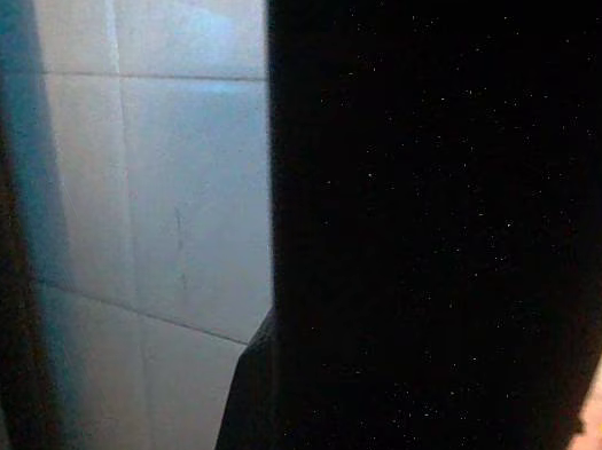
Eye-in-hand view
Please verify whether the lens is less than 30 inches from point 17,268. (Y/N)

Y.

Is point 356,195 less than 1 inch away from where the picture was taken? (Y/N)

N.

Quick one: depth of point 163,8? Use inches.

14.5 inches.

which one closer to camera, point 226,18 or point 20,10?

Point 226,18.

